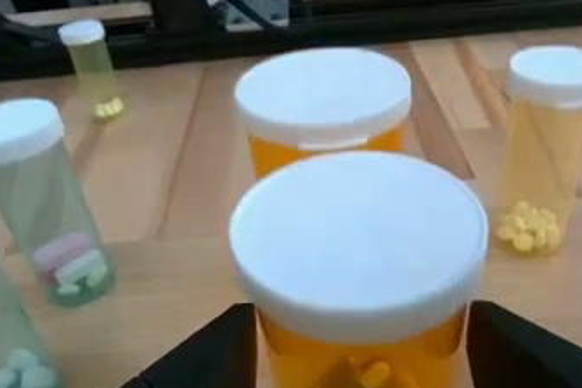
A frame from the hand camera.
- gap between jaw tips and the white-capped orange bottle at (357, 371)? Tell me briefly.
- 0.6 in away.
